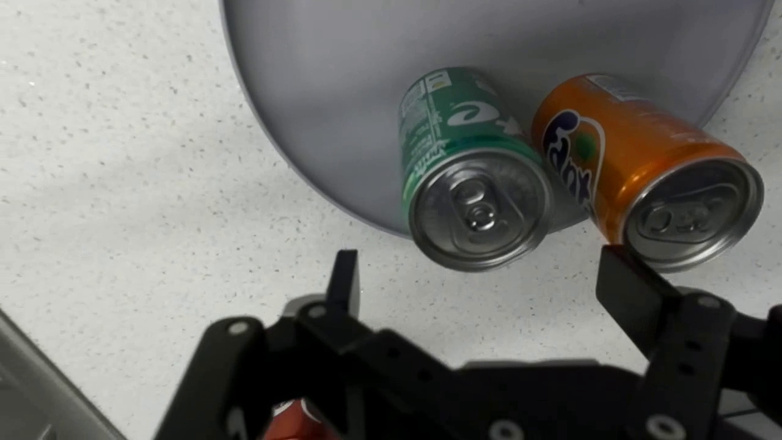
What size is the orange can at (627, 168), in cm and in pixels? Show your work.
Real span ≈ 11.1 cm
Edges: (536, 114), (741, 237)
Span in pixels = sqrt((741 - 536)^2 + (237 - 114)^2) = 239 px
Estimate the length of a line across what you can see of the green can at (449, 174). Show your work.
Real span ≈ 4.8 cm
Edges: (402, 193), (528, 145)
Span in pixels = sqrt((528 - 402)^2 + (193 - 145)^2) = 135 px
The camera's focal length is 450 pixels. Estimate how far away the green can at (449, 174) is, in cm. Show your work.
Depth = focal length * real span / span in pixels = 450 * 4.8 / 135 = 16.0 cm
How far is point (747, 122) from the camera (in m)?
0.27
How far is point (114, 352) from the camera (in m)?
0.34
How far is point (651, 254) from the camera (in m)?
0.18
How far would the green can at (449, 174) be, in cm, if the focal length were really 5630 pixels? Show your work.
Depth = focal length * real span / span in pixels = 5630 * 4.8 / 135 = 200.2 cm
